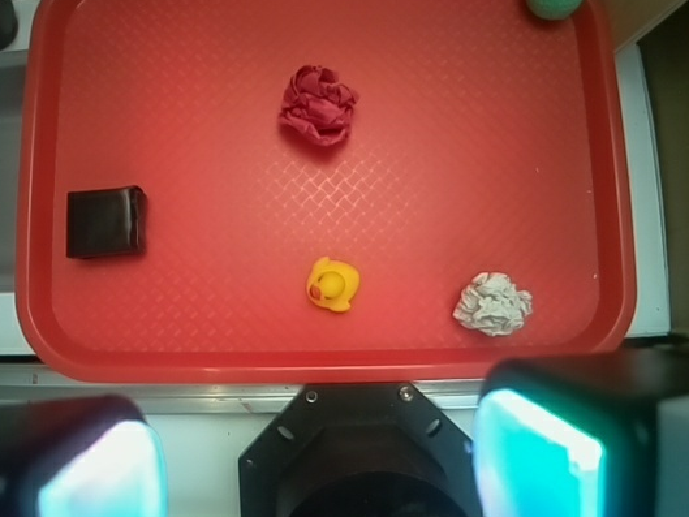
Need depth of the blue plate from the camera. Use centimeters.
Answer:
not in view
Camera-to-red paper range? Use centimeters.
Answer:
28.1 cm
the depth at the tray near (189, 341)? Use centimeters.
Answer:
28.0 cm
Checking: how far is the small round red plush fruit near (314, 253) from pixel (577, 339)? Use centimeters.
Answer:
not in this picture
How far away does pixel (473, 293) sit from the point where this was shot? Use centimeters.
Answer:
28.5 cm
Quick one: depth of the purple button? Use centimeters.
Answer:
not in the image
